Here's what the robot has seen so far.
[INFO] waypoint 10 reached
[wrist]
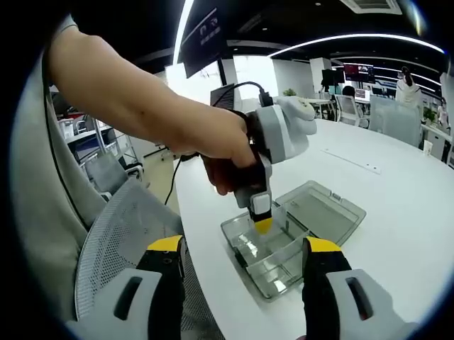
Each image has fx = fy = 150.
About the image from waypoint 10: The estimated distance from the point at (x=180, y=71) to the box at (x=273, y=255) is four thousand four hundred eighty-six millimetres.
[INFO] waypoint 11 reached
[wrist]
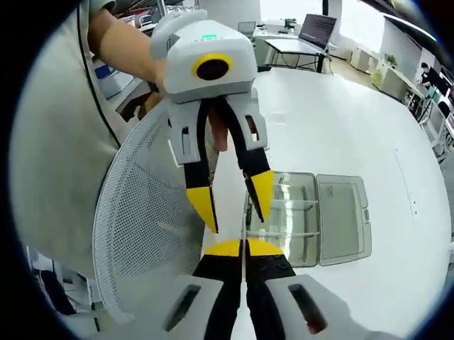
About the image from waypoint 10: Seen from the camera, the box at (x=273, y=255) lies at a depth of one hundred eighty-five millimetres.
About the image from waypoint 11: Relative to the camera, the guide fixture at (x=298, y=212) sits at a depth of two hundred sixty-one millimetres.
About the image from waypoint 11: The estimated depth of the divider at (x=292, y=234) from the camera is two hundred thirty-seven millimetres.
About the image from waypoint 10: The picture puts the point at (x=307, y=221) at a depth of two hundred fifty-three millimetres.
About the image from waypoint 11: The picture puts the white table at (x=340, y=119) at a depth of three hundred seventy-nine millimetres.
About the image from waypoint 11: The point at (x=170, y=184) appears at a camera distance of two hundred seventy millimetres.
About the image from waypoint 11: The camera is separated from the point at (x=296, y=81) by five hundred fifteen millimetres.
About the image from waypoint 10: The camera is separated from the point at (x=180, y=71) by three thousand one hundred ninety-one millimetres.
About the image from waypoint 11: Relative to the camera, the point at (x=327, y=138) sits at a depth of three hundred forty-five millimetres.
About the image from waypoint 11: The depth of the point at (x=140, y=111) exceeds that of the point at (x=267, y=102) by seven hundred sixty millimetres.
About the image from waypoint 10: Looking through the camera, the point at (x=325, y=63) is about three thousand seven hundred ninety-one millimetres away.
